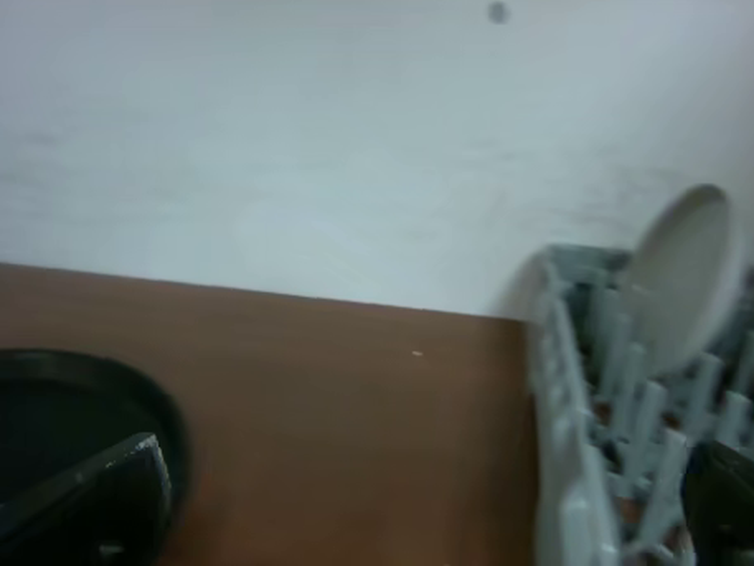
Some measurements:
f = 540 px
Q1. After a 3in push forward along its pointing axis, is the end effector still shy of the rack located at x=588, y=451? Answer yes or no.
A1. yes

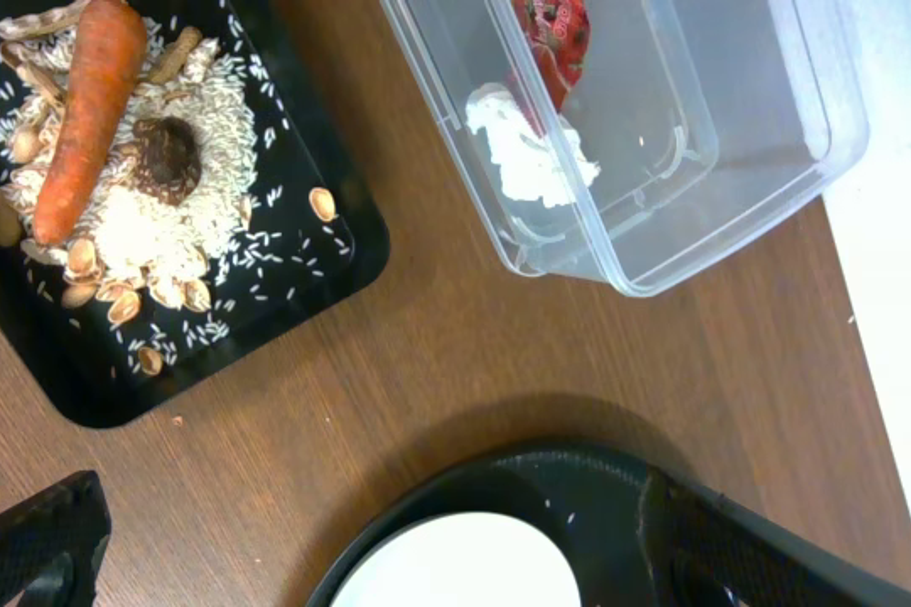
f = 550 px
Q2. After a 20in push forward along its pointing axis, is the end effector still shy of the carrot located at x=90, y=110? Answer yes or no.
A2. no

